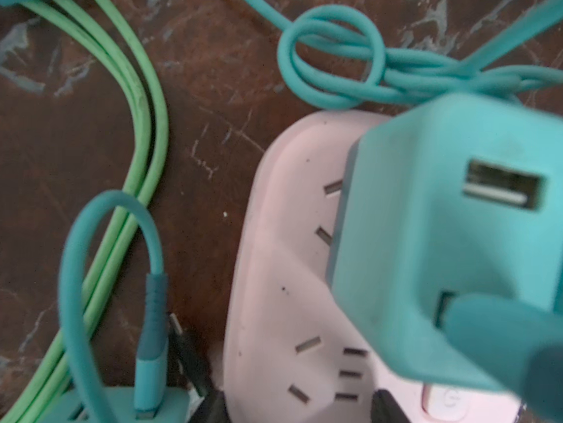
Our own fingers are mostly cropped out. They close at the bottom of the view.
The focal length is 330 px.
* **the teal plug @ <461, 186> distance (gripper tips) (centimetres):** 7.7
